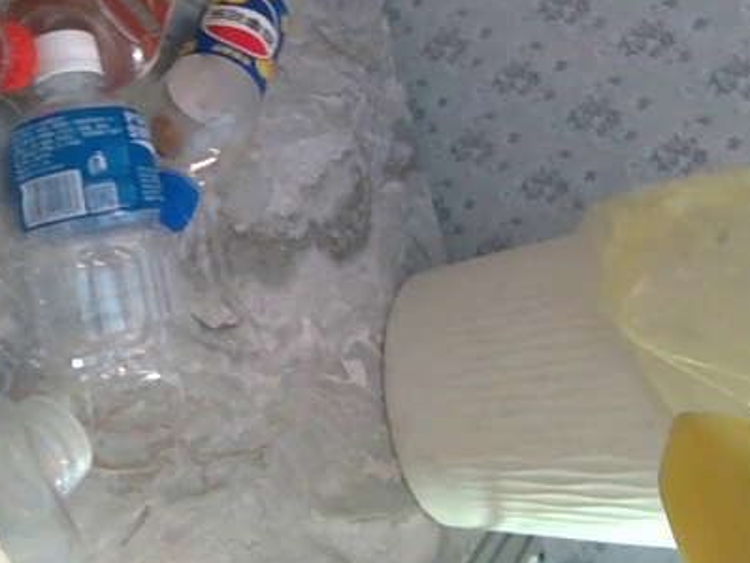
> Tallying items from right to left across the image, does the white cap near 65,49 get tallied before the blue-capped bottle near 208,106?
no
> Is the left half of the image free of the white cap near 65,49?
no
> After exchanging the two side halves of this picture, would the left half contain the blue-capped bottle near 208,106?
no
